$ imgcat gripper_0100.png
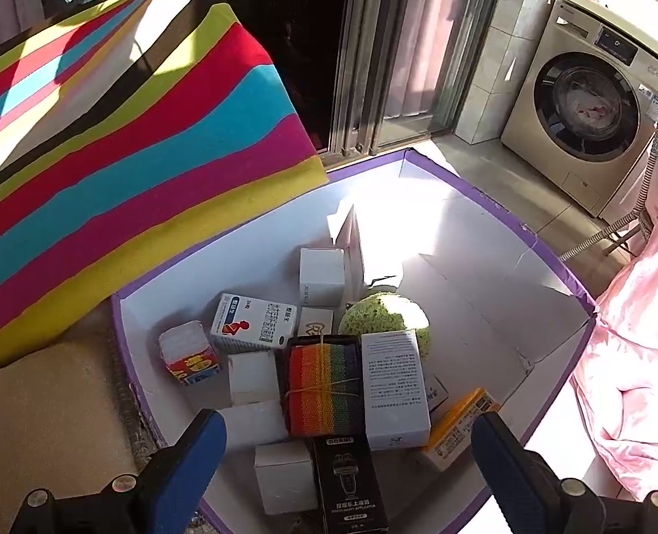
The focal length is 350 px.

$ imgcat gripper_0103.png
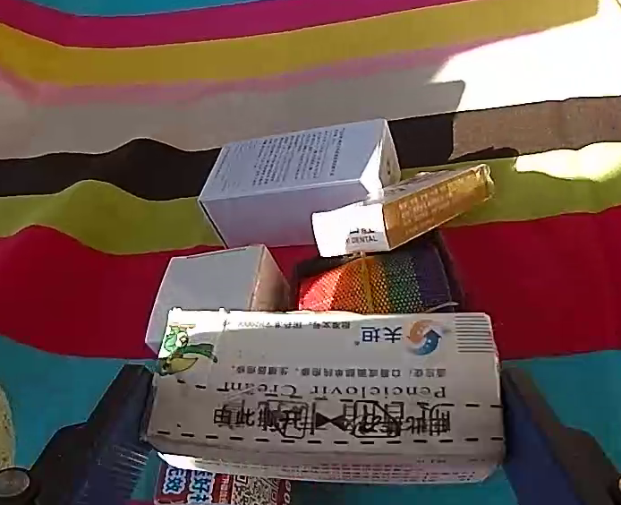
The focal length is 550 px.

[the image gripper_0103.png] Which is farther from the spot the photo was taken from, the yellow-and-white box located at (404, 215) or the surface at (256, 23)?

surface at (256, 23)

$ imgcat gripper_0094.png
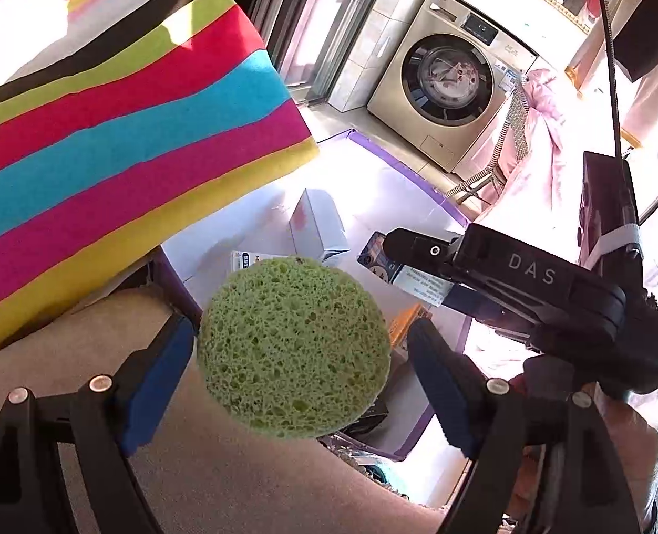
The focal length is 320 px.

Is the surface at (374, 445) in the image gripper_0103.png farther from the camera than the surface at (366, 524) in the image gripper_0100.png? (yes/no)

No.

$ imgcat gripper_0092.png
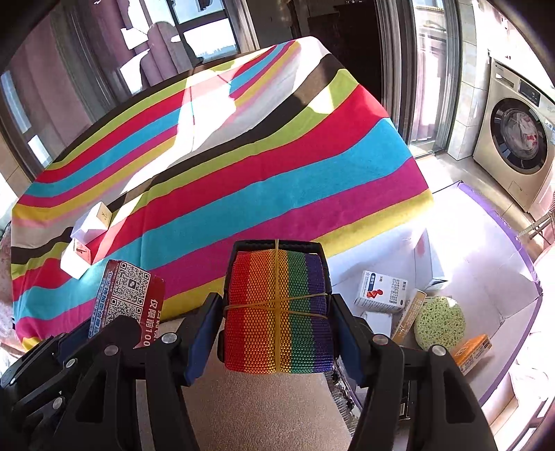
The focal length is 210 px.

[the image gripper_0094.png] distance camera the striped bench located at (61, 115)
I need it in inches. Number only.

6.8

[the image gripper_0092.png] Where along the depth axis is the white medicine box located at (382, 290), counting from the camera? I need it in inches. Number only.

9.6

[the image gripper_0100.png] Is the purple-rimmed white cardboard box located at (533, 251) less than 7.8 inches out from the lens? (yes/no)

No.

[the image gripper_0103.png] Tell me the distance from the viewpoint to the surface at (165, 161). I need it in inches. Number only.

12.9

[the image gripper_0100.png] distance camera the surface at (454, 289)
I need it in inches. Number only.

14.0

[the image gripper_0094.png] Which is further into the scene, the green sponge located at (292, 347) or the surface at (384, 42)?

surface at (384, 42)

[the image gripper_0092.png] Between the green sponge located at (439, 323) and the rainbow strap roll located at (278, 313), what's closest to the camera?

rainbow strap roll

